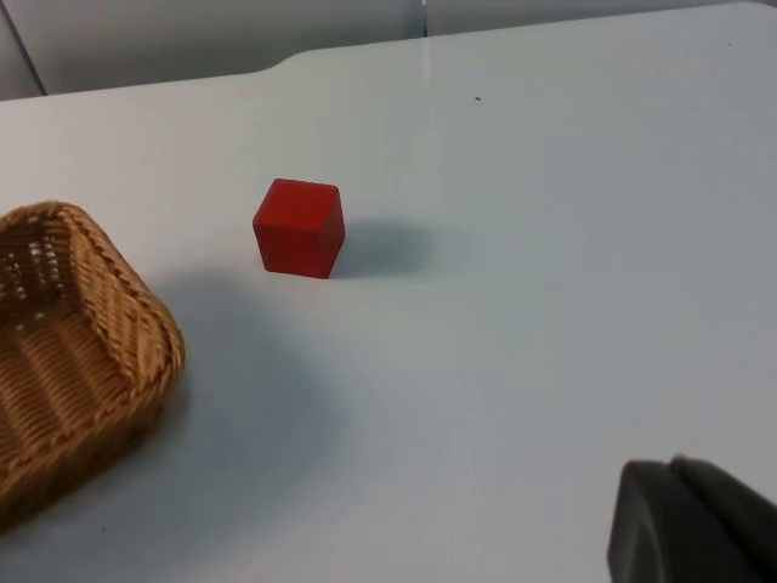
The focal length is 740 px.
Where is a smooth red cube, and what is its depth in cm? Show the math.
Pixel: (298, 221)
Edges: (292, 274), (305, 183)
Apparent size = √((305 - 292)² + (274 - 183)²) = 92 px
Actual size ≈ 6.6 cm
Depth = focal length · actual size / apparent size = 740 · 6.6 / 92 = 53.1 cm
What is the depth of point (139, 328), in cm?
45.4
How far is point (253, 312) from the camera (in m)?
0.519
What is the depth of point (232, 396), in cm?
47.4
